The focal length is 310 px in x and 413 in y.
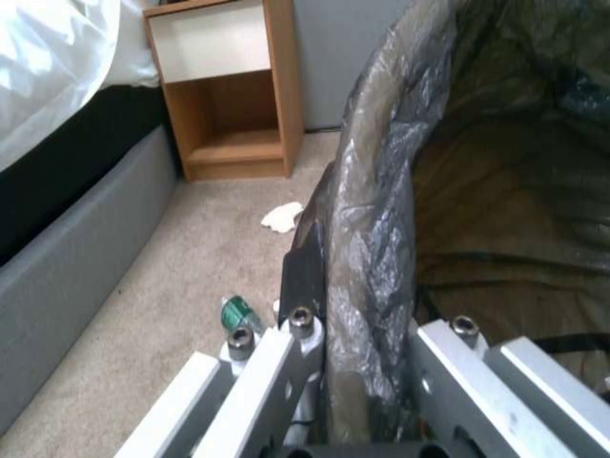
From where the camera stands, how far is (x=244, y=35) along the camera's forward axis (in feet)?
2.930

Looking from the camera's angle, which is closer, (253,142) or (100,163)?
(100,163)

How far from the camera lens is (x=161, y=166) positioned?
3.241ft

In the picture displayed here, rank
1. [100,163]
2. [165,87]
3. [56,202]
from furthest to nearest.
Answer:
[165,87] → [100,163] → [56,202]

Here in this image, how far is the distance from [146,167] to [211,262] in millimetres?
318

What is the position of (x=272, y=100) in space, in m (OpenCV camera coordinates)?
(-0.129, -0.412, 1.293)

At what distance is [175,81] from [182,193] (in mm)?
279

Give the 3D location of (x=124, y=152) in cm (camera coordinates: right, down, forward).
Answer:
(-50.0, -16.9, 86.7)

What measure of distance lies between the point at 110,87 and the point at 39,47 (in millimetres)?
236

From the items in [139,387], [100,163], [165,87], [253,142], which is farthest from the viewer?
[253,142]

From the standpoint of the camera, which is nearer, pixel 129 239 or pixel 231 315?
pixel 231 315

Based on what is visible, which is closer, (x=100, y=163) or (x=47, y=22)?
(x=47, y=22)

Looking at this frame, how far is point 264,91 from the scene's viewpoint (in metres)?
1.284

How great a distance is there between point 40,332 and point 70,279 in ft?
0.309

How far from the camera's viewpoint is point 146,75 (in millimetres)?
925

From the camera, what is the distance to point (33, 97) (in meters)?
0.578

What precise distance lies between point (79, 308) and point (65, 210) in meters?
0.166

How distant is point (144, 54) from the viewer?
92.6cm

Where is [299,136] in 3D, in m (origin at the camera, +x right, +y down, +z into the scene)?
(-0.015, -0.286, 1.238)

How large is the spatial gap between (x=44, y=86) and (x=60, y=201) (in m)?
0.182

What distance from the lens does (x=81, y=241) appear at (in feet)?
2.252

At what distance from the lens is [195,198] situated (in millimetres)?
1063

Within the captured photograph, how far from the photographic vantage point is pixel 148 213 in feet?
2.995
